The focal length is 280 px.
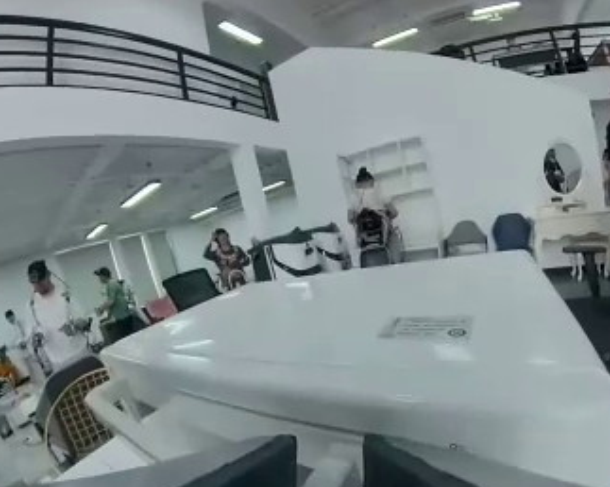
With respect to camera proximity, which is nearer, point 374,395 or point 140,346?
point 374,395

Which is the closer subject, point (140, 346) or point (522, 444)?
point (522, 444)

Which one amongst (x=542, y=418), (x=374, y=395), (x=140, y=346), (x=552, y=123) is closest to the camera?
(x=542, y=418)

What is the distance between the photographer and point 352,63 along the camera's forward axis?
3301 mm

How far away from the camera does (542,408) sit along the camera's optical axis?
61 mm

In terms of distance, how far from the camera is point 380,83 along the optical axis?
10.394 ft

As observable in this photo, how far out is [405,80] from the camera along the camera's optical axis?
118.29 inches

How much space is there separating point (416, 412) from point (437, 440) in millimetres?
13

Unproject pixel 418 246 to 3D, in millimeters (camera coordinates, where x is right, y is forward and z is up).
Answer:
(1321, 3199, -7)

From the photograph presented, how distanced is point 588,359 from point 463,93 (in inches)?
137.96

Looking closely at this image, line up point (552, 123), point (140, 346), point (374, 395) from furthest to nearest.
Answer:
point (552, 123), point (140, 346), point (374, 395)

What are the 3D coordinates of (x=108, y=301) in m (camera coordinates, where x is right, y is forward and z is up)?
(-2.602, 3.381, -0.665)

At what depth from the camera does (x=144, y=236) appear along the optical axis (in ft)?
18.805

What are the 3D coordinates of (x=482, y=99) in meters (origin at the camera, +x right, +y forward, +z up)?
(1.819, 2.623, 1.612)

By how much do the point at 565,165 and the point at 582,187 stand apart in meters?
0.286

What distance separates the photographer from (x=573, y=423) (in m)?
0.054

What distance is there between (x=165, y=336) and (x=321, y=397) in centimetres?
20.2

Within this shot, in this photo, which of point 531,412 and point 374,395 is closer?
point 531,412

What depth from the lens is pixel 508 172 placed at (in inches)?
101.37

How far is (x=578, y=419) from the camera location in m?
0.054

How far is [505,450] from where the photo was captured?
64mm

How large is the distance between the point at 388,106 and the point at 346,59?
84.0cm

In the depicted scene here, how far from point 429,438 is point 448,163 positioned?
3.354 metres
